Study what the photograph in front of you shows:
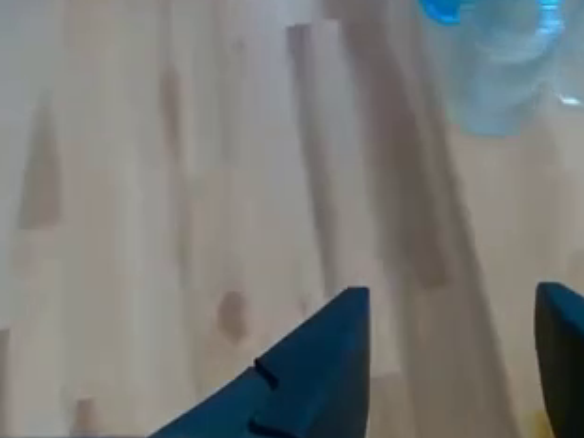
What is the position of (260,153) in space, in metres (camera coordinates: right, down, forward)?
(-0.021, -0.049, 0.465)

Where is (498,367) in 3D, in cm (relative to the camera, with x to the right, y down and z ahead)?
(12.4, 8.9, 35.2)

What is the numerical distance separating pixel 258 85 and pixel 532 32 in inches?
9.24

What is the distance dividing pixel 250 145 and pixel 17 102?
7.57 inches

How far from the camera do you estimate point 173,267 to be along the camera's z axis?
0.45 meters

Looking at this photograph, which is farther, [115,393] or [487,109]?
[115,393]

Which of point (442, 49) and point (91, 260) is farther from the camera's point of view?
point (91, 260)

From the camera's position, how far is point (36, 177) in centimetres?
49.3

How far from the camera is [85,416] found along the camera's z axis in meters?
0.43

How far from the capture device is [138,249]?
0.46 meters

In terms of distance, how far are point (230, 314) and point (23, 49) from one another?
0.28 meters

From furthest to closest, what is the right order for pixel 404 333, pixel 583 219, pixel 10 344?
pixel 10 344
pixel 404 333
pixel 583 219

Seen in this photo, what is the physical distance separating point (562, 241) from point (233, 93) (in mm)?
270

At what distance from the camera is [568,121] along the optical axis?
0.38 m

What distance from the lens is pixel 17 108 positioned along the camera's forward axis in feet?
1.69

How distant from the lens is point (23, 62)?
1.728ft

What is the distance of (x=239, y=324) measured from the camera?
430 mm

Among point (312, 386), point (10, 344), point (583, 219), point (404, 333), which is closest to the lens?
point (312, 386)

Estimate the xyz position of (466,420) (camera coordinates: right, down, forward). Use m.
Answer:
(0.113, 0.130, 0.382)

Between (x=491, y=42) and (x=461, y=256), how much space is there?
0.518ft

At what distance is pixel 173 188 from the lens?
18.46 inches

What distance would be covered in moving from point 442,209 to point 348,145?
3.35 inches

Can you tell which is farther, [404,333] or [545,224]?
[404,333]
